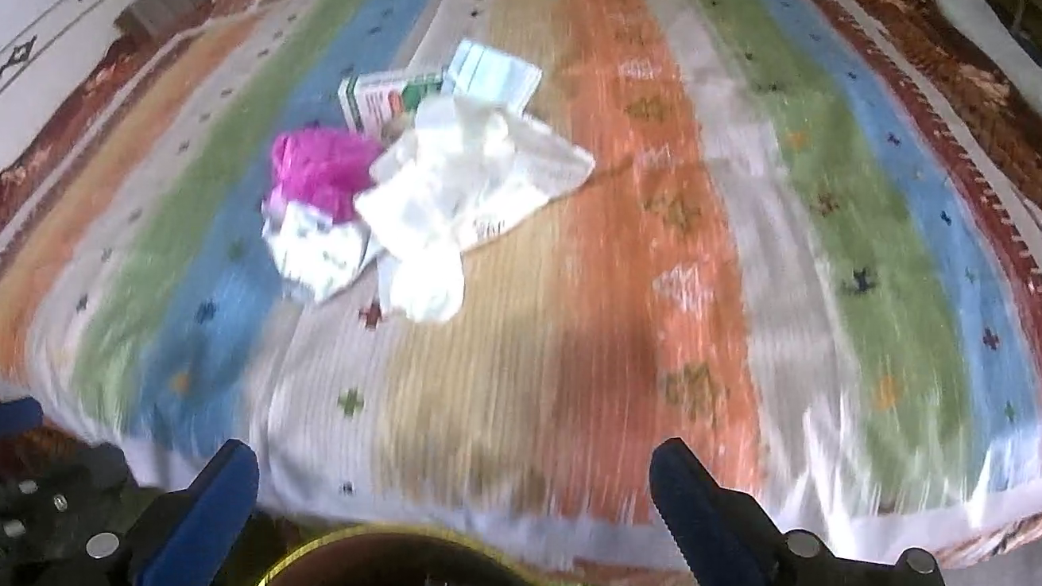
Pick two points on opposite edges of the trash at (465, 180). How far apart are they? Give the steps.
Physical size ≈ 13.6 cm
Edge pixels: (379, 269), (527, 117)
Size in the image = √((527 − 379)² + (269 − 117)²) = 212 px
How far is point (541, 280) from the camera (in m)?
0.303
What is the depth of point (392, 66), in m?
0.511
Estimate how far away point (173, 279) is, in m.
0.382
